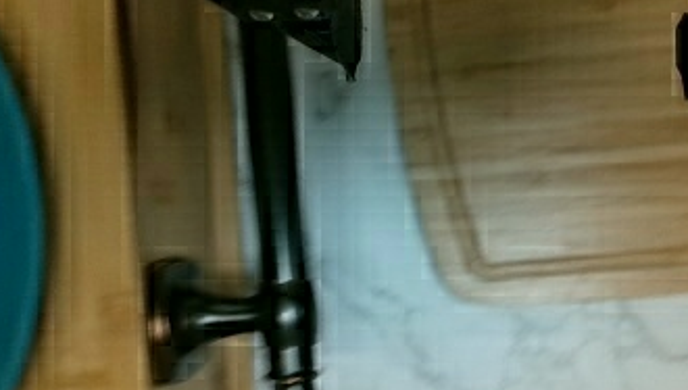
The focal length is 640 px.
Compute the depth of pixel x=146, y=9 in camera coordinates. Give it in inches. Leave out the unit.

11.0

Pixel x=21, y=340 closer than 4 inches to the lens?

no

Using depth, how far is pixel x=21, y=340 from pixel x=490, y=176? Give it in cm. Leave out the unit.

22.2

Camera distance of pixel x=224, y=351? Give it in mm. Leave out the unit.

331

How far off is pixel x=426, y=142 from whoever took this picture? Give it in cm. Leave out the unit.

33.8

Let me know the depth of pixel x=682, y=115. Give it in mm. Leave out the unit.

321

